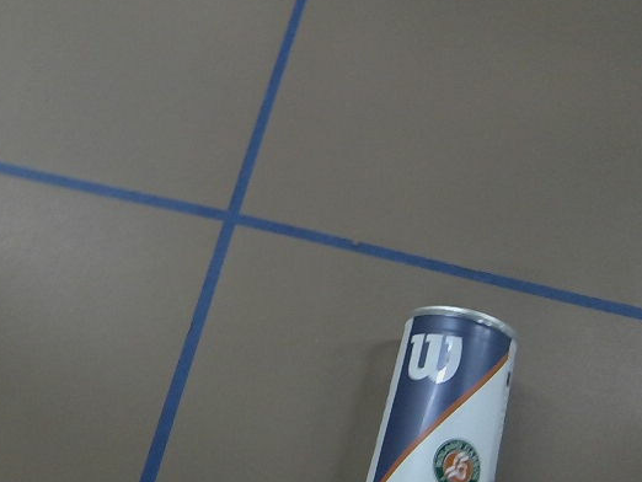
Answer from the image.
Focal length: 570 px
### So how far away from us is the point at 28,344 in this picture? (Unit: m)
Approximately 0.402 m

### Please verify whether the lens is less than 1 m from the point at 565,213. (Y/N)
Y

